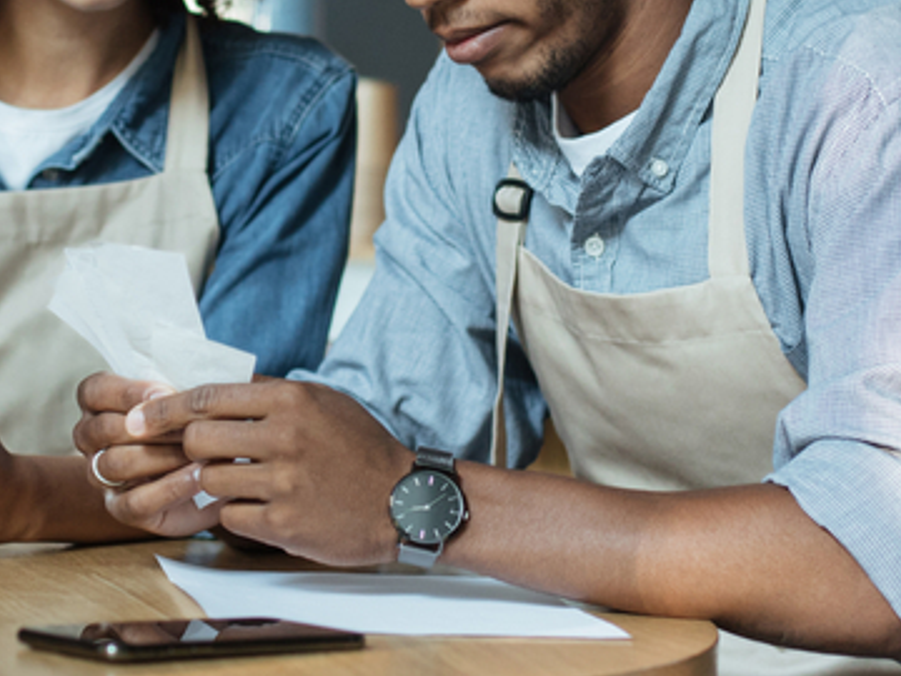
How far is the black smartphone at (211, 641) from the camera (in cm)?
97.1
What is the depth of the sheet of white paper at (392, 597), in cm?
110.8
